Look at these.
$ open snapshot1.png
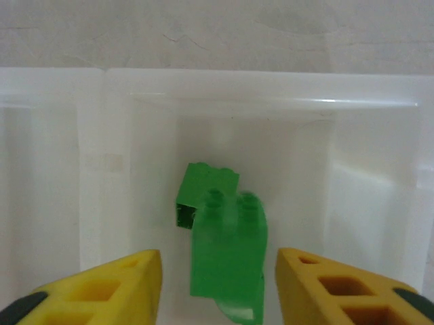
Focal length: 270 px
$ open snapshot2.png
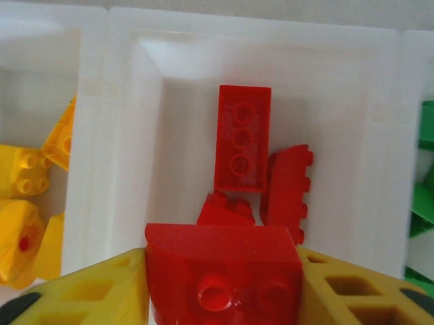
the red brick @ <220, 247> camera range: 7 cm
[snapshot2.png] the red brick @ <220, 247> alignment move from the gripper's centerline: right 0 cm; up 2 cm
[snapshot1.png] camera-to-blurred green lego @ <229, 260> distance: 11 cm
